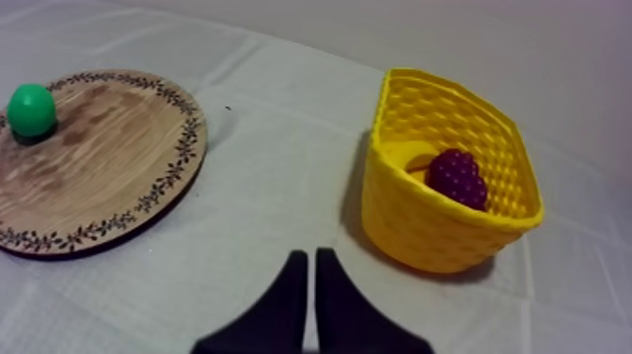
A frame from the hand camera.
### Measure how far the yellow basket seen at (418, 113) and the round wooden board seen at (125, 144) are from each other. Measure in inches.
Approximately 13.8 inches.

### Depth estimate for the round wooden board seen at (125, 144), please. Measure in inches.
It's 13.9 inches away.

